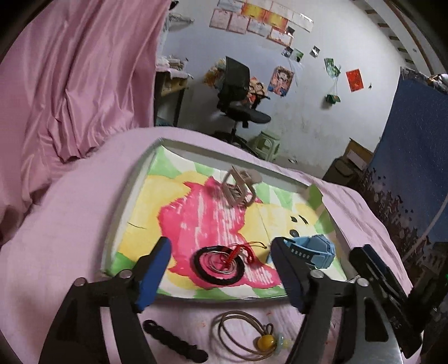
### Quick one: depth of the shallow grey tray near (131, 196)?
[A] 4.5 in
[B] 11.2 in
[C] 7.1 in
[C] 7.1 in

### Compute the depth of the blue watch near (311, 250) in camera coordinates.
[A] 21.1 in
[B] 12.7 in
[C] 35.1 in
[D] 7.6 in
[D] 7.6 in

### How far does the spot at (291, 56) lie from the point of view of this shot?
[A] 27.7 in
[B] 56.0 in
[B] 56.0 in

### How far does the spot at (161, 159) lie from the point of view of this shot?
[A] 10.6 in
[B] 5.3 in
[C] 7.5 in
[A] 10.6 in

